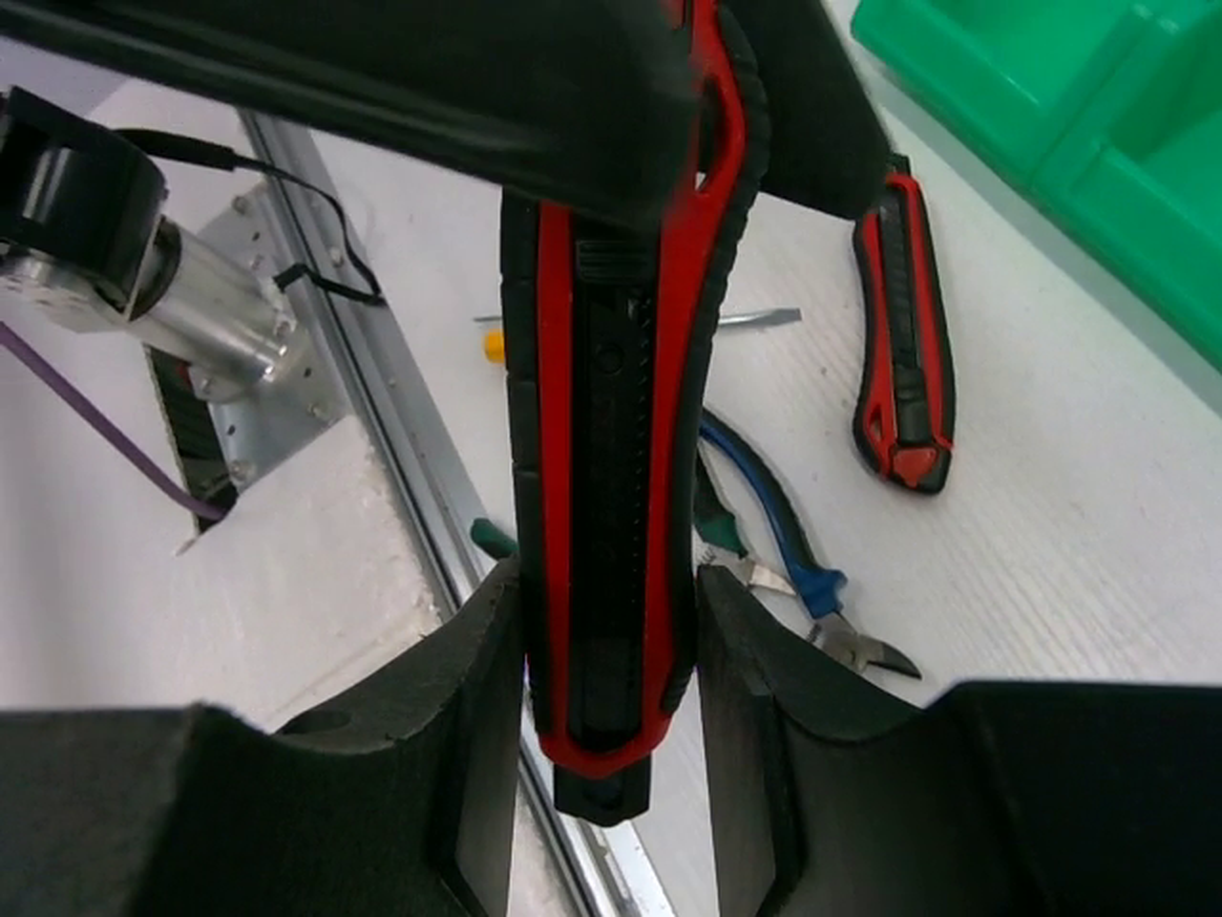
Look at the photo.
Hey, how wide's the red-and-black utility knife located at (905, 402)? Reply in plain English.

Maybe 32 mm.

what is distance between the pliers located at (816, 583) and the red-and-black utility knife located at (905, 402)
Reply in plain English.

About 81 mm.

